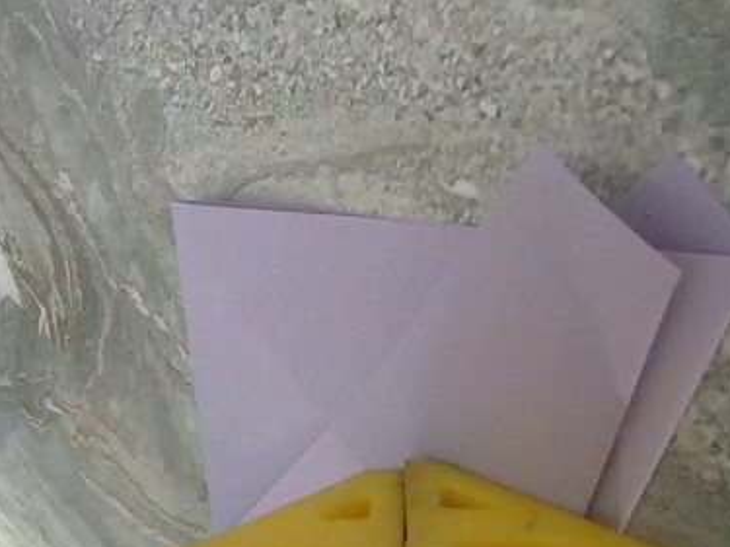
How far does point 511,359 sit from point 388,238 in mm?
21

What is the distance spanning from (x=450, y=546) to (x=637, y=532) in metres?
0.019

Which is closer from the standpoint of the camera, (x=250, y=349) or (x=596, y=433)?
(x=596, y=433)

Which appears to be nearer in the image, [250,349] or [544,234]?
[544,234]

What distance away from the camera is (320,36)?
0.304 ft

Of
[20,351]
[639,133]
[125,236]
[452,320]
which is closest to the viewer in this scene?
[639,133]

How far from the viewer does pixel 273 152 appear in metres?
0.105

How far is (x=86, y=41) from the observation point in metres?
0.140

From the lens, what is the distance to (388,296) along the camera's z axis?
9.3 cm

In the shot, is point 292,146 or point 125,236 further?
point 125,236

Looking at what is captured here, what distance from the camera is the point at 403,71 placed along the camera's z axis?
0.084 metres

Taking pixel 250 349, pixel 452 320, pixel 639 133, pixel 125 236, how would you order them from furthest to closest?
pixel 125 236 → pixel 250 349 → pixel 452 320 → pixel 639 133

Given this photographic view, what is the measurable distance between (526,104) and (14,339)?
0.174 m

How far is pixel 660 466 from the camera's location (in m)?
0.071

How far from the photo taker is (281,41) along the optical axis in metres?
0.098

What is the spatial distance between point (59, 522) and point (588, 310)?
0.598ft

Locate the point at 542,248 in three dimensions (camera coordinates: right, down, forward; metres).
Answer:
(0.018, -0.003, 0.075)

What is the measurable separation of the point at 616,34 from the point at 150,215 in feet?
0.306

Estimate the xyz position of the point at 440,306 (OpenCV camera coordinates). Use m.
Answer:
(0.009, 0.004, 0.086)

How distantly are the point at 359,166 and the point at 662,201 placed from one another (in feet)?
0.128

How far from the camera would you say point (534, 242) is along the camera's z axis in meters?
0.075

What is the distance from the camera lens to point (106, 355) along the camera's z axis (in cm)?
16.3

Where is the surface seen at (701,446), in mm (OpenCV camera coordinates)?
(30, 16, 68)
